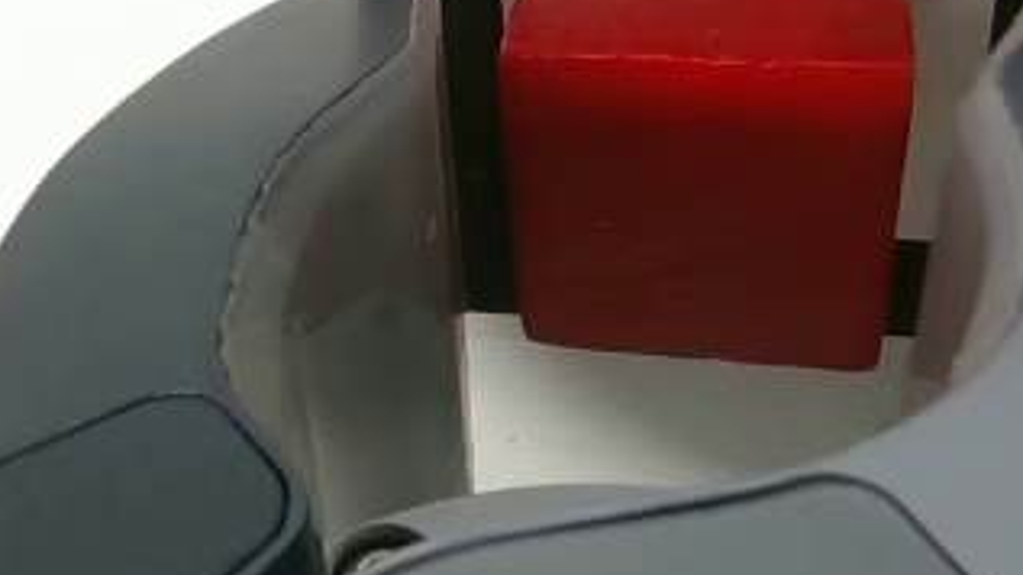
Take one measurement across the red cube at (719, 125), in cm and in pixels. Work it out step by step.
Actual size ≈ 3.8 cm
Edges: (503, 121), (903, 130)
Size in the image = sqrt((903 - 503)^2 + (130 - 121)^2) = 400 px
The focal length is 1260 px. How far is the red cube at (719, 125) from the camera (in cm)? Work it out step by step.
Distance = focal length * actual size / size in the image = 1260 * 3.8 / 400 = 12.0 cm
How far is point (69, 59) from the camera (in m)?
0.19
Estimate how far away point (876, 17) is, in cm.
12.4
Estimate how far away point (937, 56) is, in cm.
15.9
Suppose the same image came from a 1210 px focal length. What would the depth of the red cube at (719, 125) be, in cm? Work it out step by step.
Distance = focal length * actual size / size in the image = 1210 * 3.8 / 400 = 11.5 cm
